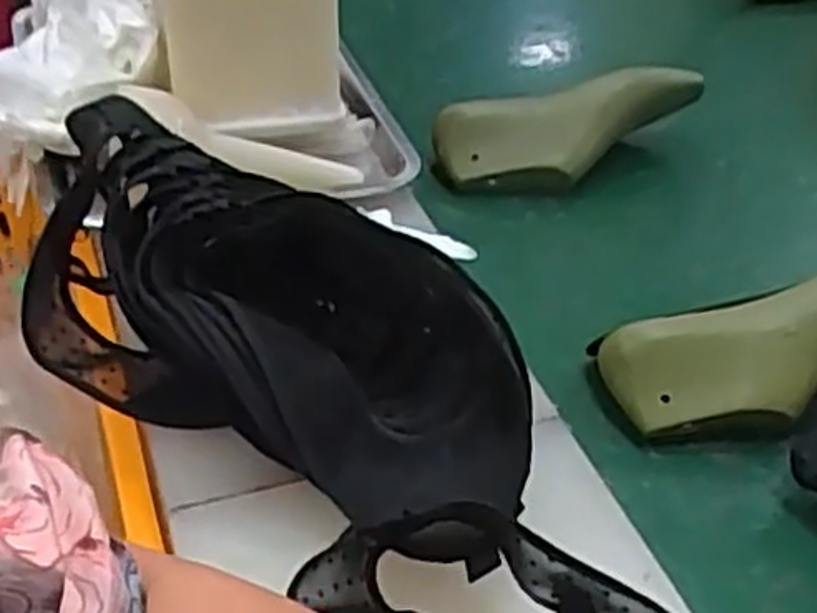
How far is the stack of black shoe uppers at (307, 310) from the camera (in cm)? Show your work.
Opposite edges: (48, 219), (531, 450)
Actual size ≈ 32.6 cm
Size in pixels = √((531 − 48)² + (450 − 219)²) = 535 px
Focal length ≈ 1040 px
Distance from the camera = focal length × actual size / size in pixels = 1040 × 32.6 / 535 = 63.4 cm
